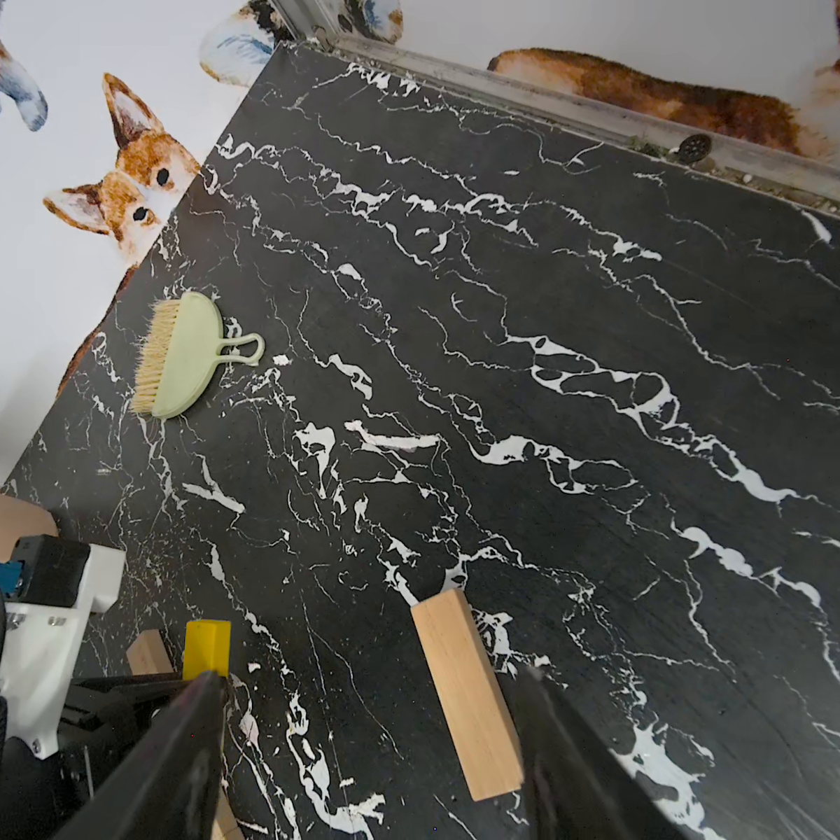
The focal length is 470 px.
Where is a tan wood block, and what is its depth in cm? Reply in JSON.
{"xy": [483, 730], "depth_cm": 23.5}
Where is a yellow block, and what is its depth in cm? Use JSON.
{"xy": [207, 634], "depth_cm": 28.9}
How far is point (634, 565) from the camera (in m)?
0.23
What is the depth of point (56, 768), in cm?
21.1
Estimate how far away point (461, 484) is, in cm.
28.6
